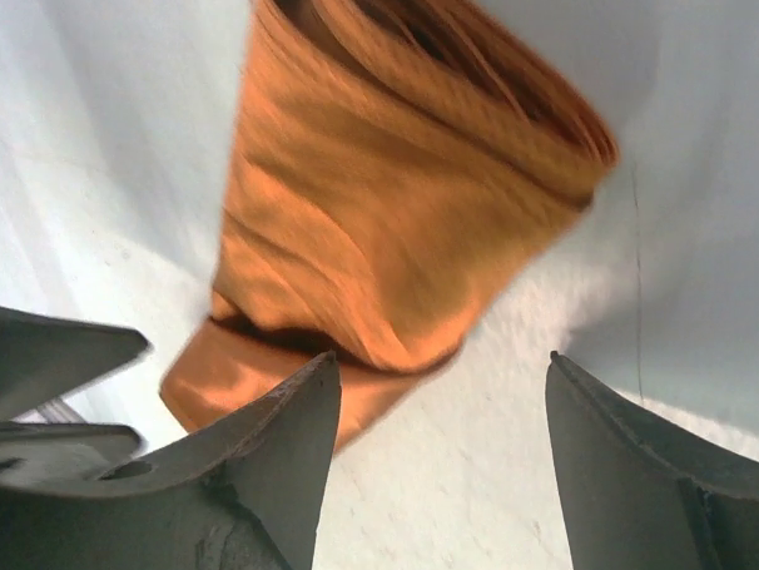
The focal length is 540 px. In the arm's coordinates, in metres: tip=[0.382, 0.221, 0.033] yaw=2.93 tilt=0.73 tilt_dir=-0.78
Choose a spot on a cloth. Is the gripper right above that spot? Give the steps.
Cloth: pixel (426, 153)
Where the gripper would land: (480, 332)
Offset right in the picture ≈ -0.008 m
Offset up in the picture ≈ 0.056 m
Picture right, in the arm's axes = (cos(yaw), sin(yaw)) = (cos(2.93), sin(2.93)) = (-0.978, 0.210)
Picture up, in the arm's axes = (-sin(yaw), cos(yaw)) = (-0.210, -0.978)
Move = offset right * picture right + offset up * picture up = -0.008 * (-0.978, 0.210) + 0.056 * (-0.210, -0.978) = (-0.004, -0.056) m
New position = tip + move = (0.382, 0.221) + (-0.004, -0.056) = (0.378, 0.165) m
Distance to move = sqrt((-0.004)^2 + (-0.056)^2) = 0.056 m
Lined up (within 0.02 m)? 0.056 >= 0.02, so no
